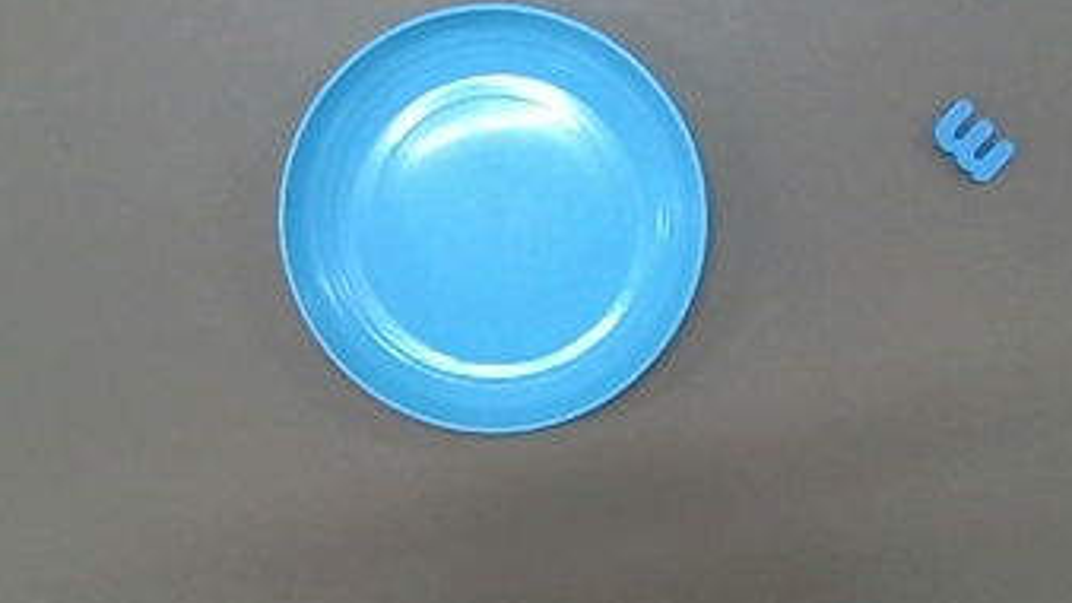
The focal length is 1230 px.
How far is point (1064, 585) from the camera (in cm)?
59.9
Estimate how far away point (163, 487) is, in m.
0.607
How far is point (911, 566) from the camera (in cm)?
60.0
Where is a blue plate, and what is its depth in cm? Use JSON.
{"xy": [496, 207], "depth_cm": 58.4}
